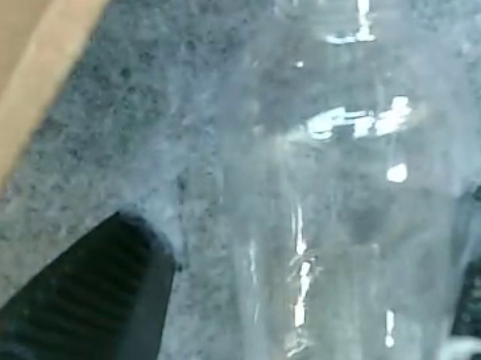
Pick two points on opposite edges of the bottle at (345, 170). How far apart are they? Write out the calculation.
True size ≈ 5.1 cm
Edges: (224, 170), (468, 170)
Apparent size = 468 − 224 = 244 px
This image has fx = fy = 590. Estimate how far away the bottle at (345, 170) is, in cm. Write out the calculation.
Distance = focal length × true size / apparent size = 590 × 5.1 / 244 = 12.3 cm
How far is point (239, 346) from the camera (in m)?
0.153
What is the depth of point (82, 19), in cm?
7.1
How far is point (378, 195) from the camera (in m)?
0.127
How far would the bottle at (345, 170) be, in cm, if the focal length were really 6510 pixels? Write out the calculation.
Distance = focal length × true size / apparent size = 6510 × 5.1 / 244 = 136.1 cm
